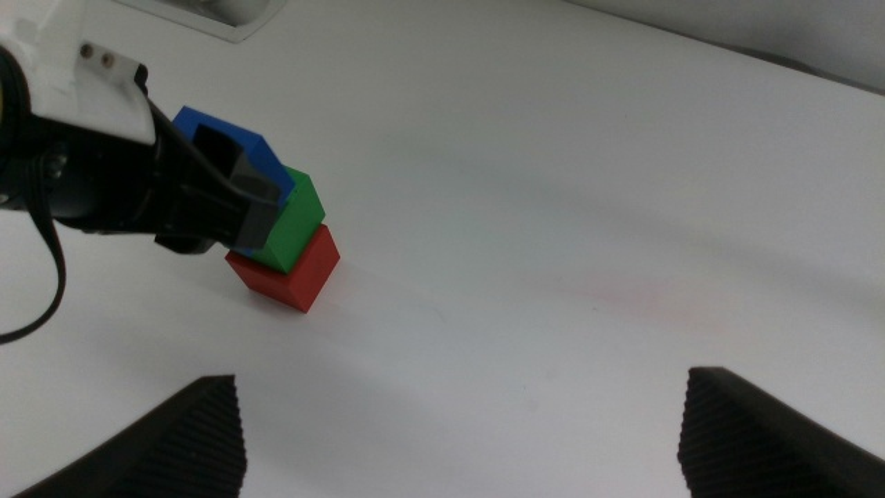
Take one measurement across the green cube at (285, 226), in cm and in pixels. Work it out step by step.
Real size ≈ 6.2 cm
Edges: (266, 264), (310, 179)
Size in the image = sqrt((310 - 266)^2 + (264 - 179)^2) = 96 px
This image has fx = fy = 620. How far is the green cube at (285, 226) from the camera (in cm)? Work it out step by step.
Depth = focal length * real size / size in the image = 620 * 6.2 / 96 = 40.0 cm
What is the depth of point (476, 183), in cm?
49.8
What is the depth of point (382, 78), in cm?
55.9
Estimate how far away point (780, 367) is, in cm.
41.6
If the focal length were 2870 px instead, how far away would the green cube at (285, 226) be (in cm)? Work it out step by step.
Depth = focal length * real size / size in the image = 2870 * 6.2 / 96 = 185.4 cm
